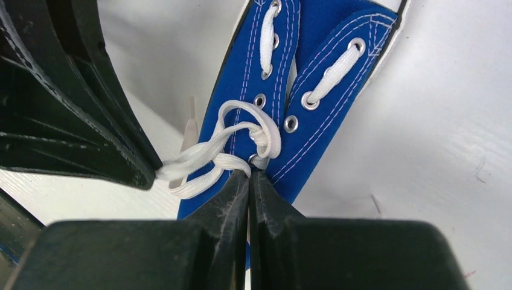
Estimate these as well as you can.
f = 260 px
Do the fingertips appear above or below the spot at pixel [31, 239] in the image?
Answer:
Above.
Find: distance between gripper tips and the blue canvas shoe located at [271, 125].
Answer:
Approximately 0.035m.
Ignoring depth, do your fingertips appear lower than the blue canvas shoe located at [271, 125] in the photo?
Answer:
Yes.
